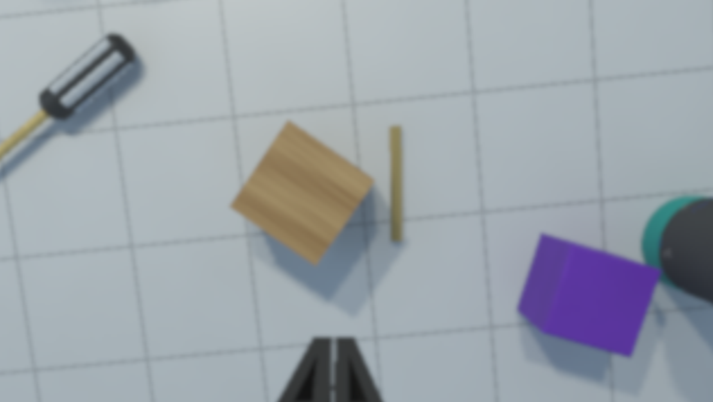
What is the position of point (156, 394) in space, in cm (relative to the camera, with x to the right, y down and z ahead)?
(-9.7, 9.3, 26.6)

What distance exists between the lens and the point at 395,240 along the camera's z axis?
0.26 m

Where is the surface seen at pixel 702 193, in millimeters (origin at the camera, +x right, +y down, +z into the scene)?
(159, -3, 262)

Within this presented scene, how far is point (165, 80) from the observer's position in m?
0.26

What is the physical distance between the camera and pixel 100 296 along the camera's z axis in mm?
262

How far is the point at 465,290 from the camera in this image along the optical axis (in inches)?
10.40

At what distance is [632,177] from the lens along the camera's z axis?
0.857ft

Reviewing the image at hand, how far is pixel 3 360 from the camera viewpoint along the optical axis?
26.3 cm

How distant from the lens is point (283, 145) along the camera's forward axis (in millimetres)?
217

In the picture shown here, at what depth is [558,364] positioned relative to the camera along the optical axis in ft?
0.88
